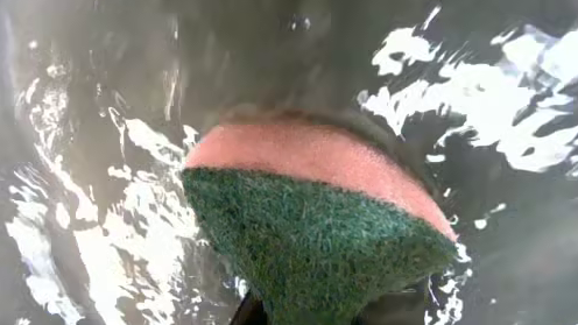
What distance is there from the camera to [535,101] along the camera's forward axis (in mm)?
77

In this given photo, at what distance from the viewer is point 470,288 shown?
0.309ft

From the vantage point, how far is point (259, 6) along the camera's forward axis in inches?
2.99

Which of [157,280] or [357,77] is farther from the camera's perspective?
[157,280]

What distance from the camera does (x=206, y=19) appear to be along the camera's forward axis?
0.08m

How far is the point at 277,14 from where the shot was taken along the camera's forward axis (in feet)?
0.25

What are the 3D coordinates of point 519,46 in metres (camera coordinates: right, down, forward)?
(0.046, -0.023, 0.074)

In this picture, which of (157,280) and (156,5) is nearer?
(156,5)

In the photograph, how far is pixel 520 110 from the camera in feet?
0.26

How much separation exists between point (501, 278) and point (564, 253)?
16mm

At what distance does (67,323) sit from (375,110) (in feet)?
0.35

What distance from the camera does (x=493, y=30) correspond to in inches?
2.89

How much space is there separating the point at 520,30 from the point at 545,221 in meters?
0.04

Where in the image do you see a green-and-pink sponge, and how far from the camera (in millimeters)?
(317, 224), 74 millimeters

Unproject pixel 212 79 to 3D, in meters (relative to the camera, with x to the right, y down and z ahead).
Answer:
(-0.017, -0.018, 0.082)

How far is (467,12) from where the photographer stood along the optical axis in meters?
0.07
